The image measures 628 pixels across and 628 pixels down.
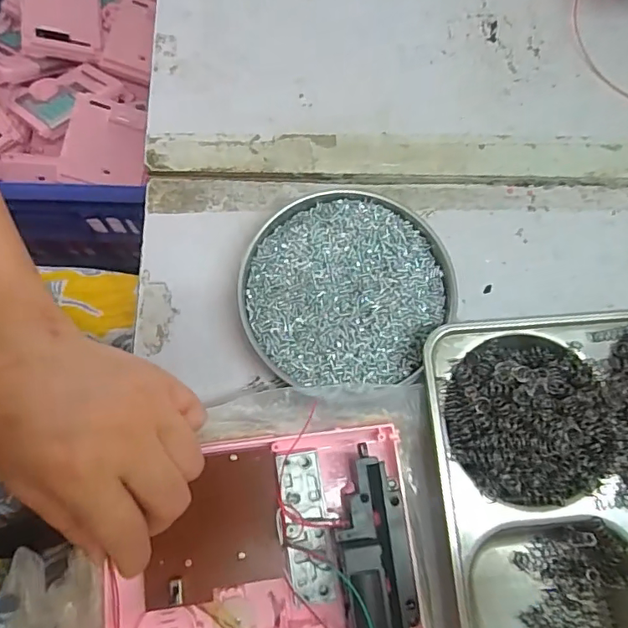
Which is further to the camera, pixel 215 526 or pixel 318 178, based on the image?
pixel 318 178

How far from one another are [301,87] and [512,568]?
0.351 metres

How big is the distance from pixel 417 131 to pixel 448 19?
0.328ft

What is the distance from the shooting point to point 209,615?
271 millimetres

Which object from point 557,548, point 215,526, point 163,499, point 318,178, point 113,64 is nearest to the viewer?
point 163,499

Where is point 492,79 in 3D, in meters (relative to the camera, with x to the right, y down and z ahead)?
(0.134, -0.175, 0.382)

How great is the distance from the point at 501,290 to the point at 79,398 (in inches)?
10.69

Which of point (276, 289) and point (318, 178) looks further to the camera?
point (318, 178)

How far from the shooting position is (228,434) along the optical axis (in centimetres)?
28.7

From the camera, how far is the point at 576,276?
35.6 cm

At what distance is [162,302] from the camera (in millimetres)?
340

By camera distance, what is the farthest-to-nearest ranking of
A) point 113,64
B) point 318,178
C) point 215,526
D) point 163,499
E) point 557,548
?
point 113,64
point 318,178
point 557,548
point 215,526
point 163,499

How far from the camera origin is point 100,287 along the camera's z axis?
16.15 inches

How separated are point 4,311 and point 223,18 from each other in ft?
0.903

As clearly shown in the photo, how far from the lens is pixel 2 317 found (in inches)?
9.73

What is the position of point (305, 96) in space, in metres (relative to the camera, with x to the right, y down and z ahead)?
(-0.006, -0.158, 0.371)

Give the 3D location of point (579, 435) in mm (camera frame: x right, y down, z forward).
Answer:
(144, 66, 277)

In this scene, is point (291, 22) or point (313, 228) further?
point (291, 22)

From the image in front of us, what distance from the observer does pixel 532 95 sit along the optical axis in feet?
1.244

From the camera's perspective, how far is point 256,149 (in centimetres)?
35.7

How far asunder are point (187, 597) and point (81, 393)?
0.121 m

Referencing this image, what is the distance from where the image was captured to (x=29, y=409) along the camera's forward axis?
0.227 meters

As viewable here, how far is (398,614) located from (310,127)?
309mm
